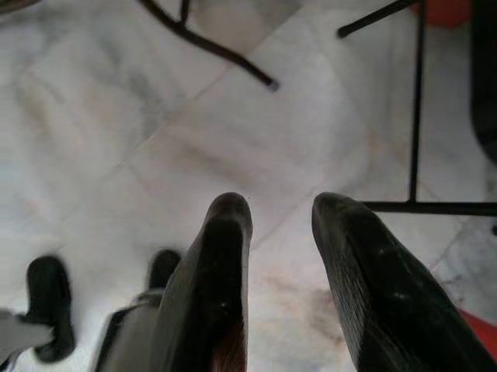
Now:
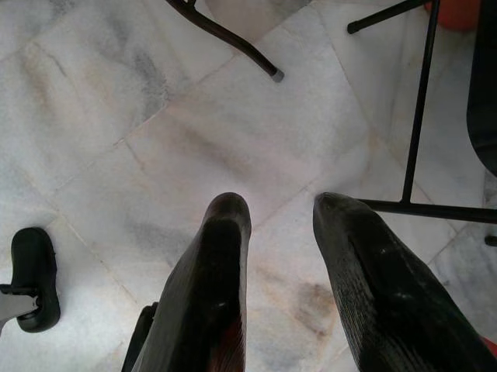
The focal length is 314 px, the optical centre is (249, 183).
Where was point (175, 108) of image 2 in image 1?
[174, 125]
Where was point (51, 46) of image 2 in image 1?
[46, 74]
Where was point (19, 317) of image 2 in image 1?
[35, 348]
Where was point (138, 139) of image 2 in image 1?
[140, 159]
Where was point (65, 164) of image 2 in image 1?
[69, 191]
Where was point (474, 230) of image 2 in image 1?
[480, 222]
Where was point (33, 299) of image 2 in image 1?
[50, 330]
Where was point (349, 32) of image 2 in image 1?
[339, 37]
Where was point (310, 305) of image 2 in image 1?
[324, 312]
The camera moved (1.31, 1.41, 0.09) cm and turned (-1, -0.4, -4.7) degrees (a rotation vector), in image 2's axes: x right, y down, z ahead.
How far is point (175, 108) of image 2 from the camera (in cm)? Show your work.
Same point in image 1: (174, 125)
Lens distortion: small
With the camera's turn undone = (174, 125) rotated by (1, 0.4, 4.7) degrees = (181, 114)
Shift in x = 181 - 175 = 6 px, too small to triangulate
Estimated depth: about 67.0 cm
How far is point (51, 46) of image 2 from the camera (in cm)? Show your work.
Same point in image 1: (46, 74)
Lens distortion: small
With the camera's turn undone = (46, 74) rotated by (1, 0.4, 4.7) degrees = (58, 52)
Shift in x = 58 - 51 = 7 px, too small to triangulate
Estimated depth: about 65.2 cm
